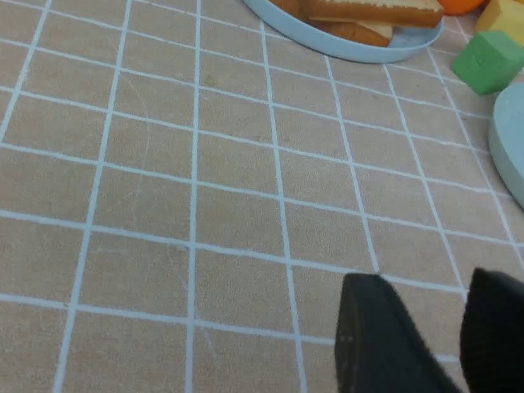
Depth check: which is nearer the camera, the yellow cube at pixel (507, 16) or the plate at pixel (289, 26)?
the plate
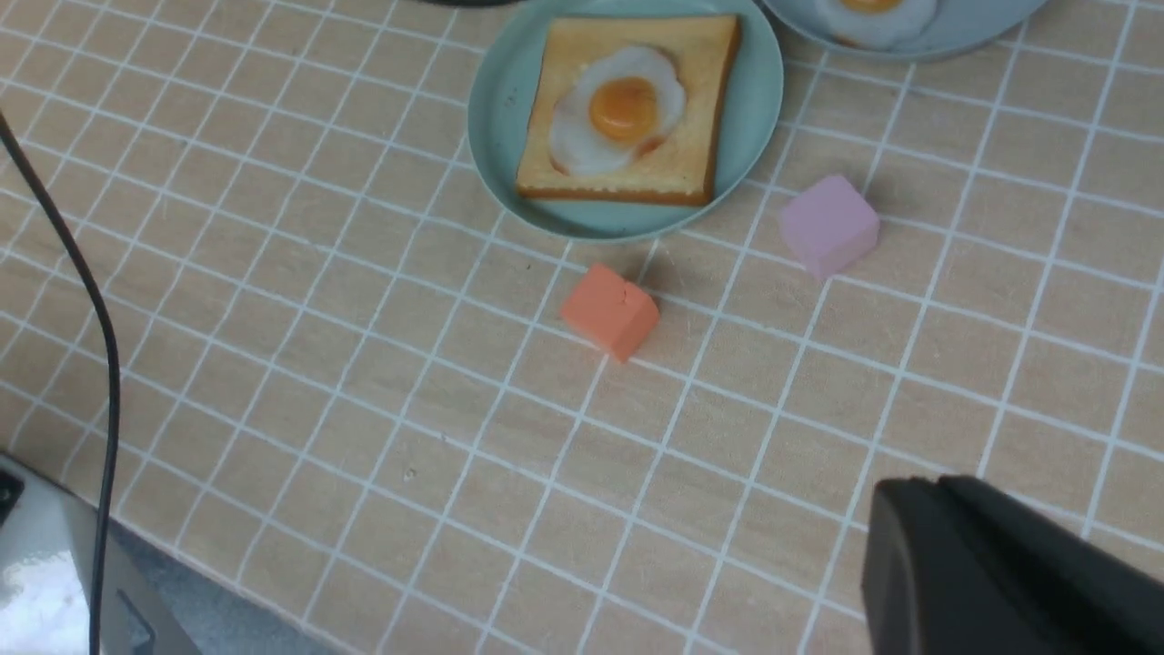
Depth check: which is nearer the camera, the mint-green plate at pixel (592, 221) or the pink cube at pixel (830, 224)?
the pink cube
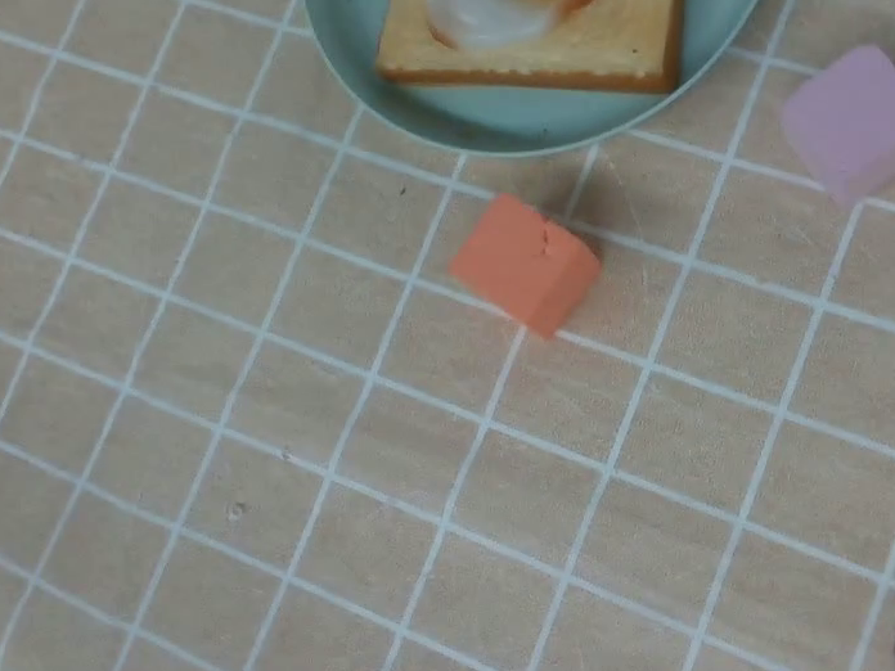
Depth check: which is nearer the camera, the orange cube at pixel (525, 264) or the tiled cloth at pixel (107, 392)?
the orange cube
